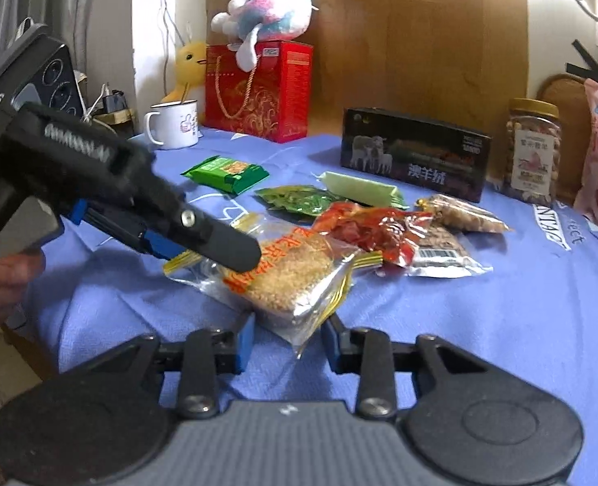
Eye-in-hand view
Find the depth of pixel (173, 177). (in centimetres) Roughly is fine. about 36 centimetres
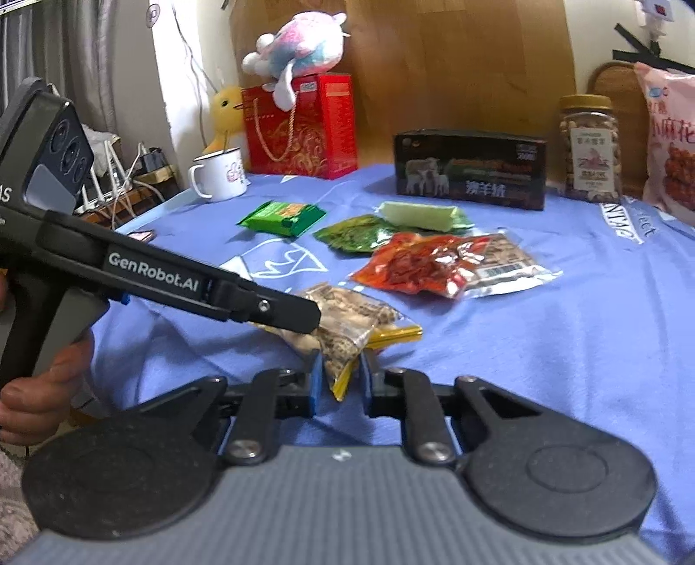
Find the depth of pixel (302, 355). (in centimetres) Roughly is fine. about 15 centimetres
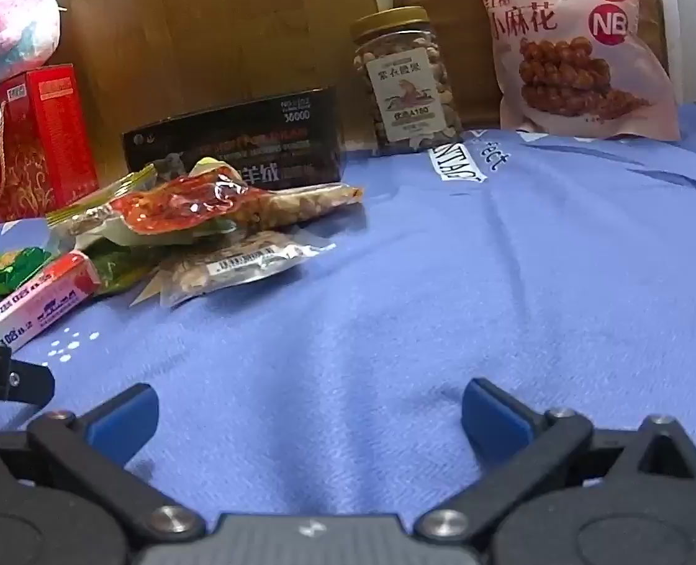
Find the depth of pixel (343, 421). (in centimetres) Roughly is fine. about 15 centimetres
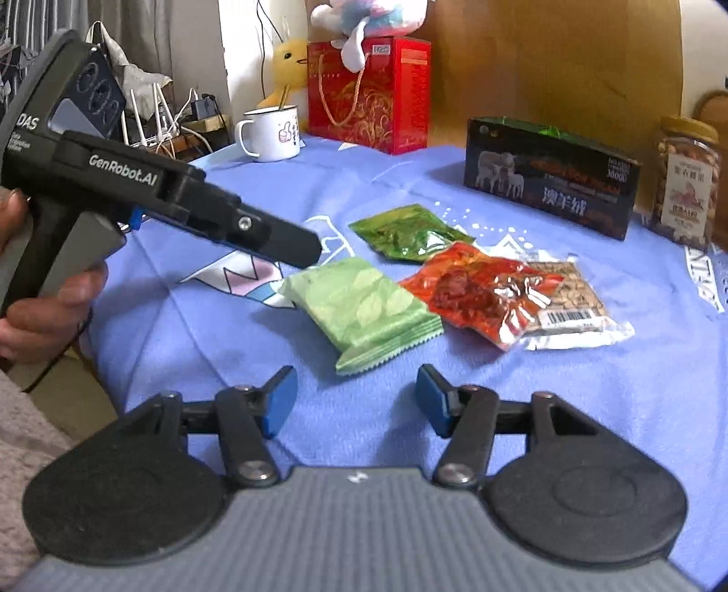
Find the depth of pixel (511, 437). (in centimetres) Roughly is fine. about 12 centimetres
